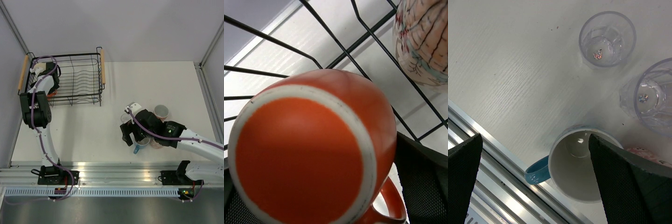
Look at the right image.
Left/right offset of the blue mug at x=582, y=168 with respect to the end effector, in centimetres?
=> Right: 6.7 cm.
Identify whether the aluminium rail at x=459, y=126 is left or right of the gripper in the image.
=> Left.
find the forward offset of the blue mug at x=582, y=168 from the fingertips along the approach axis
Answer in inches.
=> 1.1 in.
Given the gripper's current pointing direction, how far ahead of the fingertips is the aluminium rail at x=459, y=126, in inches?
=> 4.5 in.
